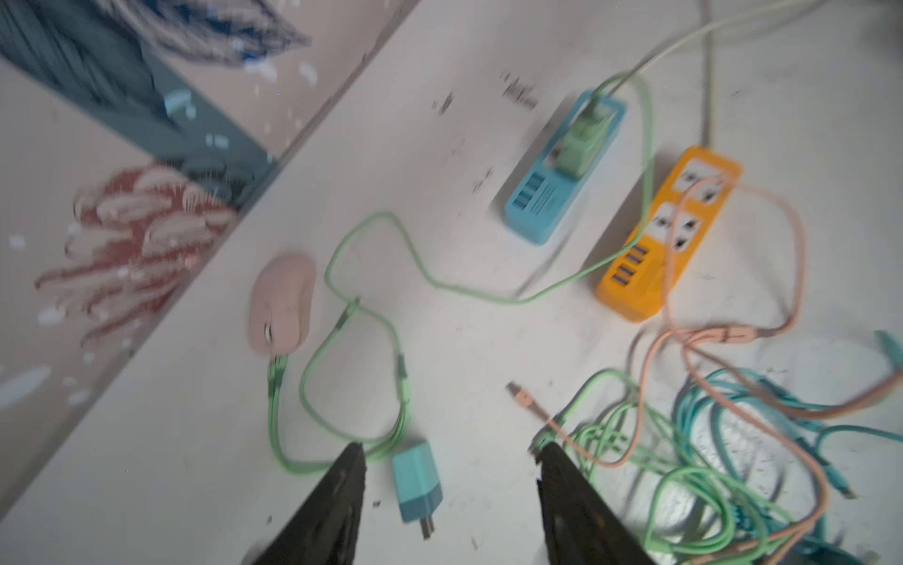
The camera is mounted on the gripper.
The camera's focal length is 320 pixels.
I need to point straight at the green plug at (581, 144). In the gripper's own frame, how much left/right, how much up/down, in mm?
111 to the right, 60 up

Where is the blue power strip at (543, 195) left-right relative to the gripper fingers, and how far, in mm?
92 to the right

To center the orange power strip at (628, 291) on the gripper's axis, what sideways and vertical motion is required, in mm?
151 to the right, 43 down

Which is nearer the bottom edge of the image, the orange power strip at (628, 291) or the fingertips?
the fingertips

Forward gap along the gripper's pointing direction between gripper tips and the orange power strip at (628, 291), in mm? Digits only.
171

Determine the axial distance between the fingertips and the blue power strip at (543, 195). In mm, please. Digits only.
246

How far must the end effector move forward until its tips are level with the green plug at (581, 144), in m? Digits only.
0.222

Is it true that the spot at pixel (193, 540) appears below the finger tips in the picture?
yes

